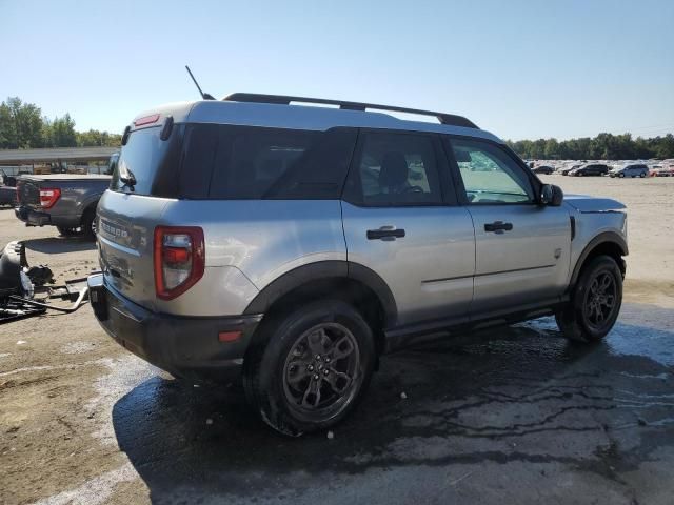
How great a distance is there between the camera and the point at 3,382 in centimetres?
402

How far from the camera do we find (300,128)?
3244mm

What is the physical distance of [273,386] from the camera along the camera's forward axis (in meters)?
3.04

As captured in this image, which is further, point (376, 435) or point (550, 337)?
point (550, 337)

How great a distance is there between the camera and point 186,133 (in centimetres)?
291

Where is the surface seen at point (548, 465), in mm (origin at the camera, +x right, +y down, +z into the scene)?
(1183, 1194, 2939)

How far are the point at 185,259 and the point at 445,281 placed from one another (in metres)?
1.86

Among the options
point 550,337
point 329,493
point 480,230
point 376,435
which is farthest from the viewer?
point 550,337

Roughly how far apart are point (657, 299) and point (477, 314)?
4.00m

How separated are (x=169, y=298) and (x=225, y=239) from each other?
43 centimetres

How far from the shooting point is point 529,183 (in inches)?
173

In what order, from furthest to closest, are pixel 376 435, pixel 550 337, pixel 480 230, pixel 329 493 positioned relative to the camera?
pixel 550 337
pixel 480 230
pixel 376 435
pixel 329 493

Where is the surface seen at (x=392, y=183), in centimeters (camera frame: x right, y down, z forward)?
(38, -47, 359)

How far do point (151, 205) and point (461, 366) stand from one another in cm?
285

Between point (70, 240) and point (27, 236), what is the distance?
5.75 feet

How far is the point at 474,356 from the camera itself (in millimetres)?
4684

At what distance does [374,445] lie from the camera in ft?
10.4

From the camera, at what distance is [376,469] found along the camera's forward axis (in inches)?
114

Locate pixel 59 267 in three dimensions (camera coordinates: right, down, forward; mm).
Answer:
(-4474, 246, 8461)

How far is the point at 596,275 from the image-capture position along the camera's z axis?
16.1 ft

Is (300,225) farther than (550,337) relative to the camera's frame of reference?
No

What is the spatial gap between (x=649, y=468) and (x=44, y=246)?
1106 centimetres
